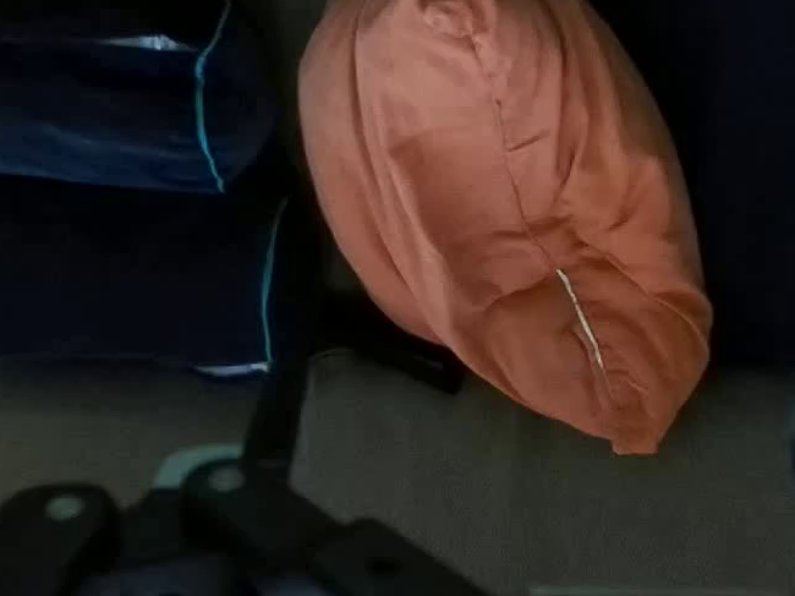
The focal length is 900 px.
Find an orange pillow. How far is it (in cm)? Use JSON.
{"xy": [486, 135], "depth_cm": 56.4}
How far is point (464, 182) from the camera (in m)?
0.603
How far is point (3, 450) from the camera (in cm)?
86.0
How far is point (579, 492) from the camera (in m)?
0.691
